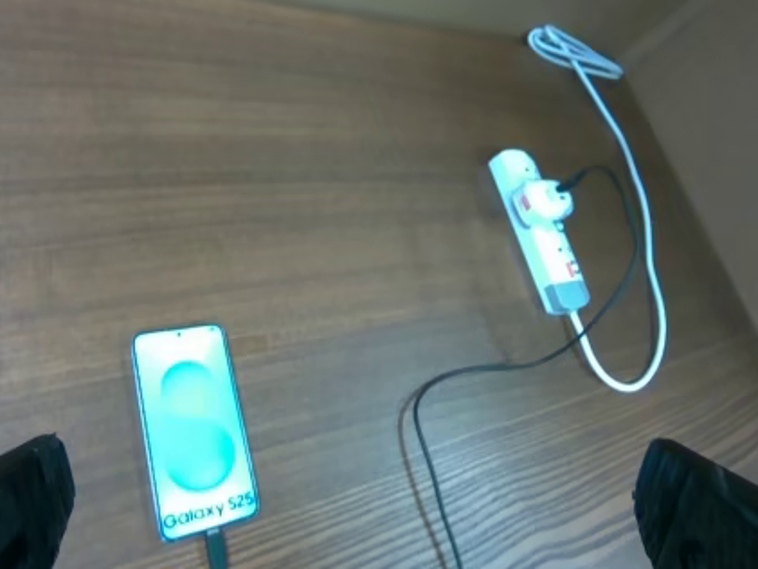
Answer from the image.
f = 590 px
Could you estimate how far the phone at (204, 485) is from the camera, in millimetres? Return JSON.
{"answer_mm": 410}
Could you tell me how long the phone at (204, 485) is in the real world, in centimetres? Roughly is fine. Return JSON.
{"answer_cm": 14}
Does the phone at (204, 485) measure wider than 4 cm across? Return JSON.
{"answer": true}
